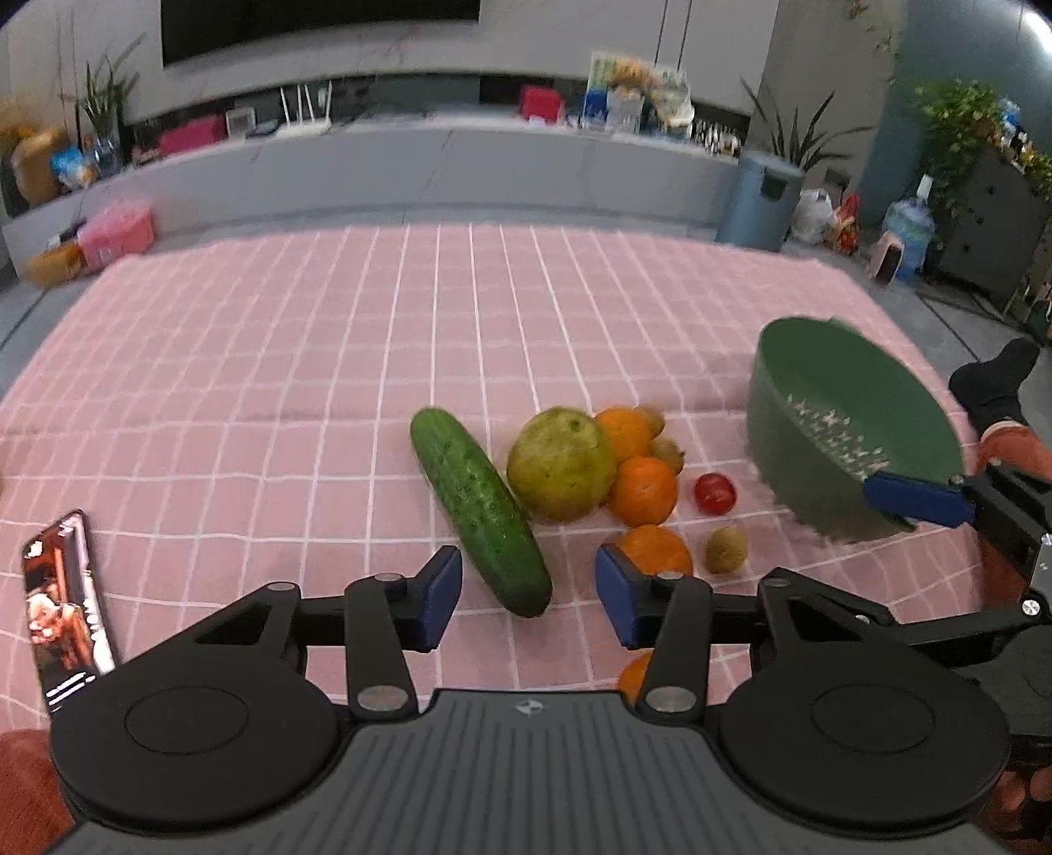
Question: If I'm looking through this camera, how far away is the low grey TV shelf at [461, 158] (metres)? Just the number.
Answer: 1.473

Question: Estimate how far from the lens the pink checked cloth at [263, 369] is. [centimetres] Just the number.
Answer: 36.2

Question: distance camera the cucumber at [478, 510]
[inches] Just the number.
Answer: 10.1

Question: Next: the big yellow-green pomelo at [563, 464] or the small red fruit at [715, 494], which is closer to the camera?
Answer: big yellow-green pomelo

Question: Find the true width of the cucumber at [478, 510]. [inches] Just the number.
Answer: 1.5

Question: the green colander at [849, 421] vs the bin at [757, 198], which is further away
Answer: bin

